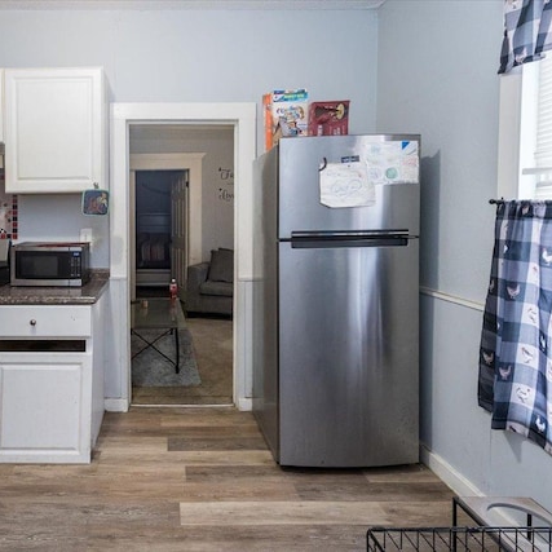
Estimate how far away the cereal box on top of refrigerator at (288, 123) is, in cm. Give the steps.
Edges: (269, 92), (269, 149)
True size ≈ 31.8 cm
Apparent size = 149 - 92 = 57 px
Focal length ≈ 590 px
Distance from the camera = focal length · true size / apparent size = 590 · 31.8 / 57 = 329.2 cm
